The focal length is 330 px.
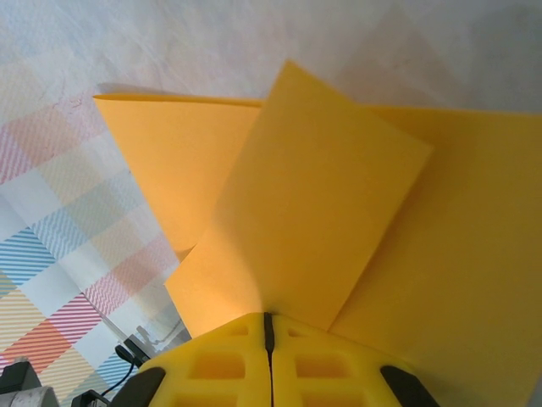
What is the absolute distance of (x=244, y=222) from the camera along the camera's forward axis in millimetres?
67

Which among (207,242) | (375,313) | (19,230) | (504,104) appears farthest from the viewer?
(19,230)

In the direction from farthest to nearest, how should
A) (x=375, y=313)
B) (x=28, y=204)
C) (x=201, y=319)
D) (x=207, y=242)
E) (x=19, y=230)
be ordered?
(x=19, y=230) > (x=28, y=204) > (x=201, y=319) > (x=207, y=242) > (x=375, y=313)

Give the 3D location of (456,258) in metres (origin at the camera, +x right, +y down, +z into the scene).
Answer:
(0.024, 0.007, 0.042)

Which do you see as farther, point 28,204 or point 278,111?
point 28,204

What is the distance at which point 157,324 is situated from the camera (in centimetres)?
24.3

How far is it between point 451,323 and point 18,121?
0.638 ft

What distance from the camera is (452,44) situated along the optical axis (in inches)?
1.15

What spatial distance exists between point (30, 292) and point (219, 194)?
2.345 feet

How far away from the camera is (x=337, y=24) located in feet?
0.114

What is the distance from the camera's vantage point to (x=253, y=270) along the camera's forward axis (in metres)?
0.075

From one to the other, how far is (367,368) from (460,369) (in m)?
0.015

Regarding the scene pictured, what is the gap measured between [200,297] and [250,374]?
0.139ft

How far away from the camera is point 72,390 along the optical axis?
686 millimetres

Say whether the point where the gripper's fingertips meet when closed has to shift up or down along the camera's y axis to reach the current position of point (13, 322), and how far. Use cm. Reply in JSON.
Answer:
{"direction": "down", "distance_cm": 18.0}

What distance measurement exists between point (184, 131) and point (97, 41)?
0.092 feet

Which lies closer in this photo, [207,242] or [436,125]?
[436,125]

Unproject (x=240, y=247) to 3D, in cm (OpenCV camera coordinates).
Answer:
(-0.6, 0.9, 7.2)

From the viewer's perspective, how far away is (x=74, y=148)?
12.5 cm

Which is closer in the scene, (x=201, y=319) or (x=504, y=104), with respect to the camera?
(x=504, y=104)

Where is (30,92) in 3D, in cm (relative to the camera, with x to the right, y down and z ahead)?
(-8.5, -4.0, 11.9)

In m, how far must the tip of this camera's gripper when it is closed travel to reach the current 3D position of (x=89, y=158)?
0.087

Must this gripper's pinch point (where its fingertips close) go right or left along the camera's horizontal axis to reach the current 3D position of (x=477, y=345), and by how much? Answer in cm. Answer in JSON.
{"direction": "right", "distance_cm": 2.9}

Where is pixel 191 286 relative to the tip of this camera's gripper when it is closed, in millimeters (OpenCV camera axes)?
(-24, -11, 5)

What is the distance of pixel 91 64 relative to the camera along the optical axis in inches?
2.98

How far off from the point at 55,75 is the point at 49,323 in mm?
710

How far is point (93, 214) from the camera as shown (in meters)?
0.170
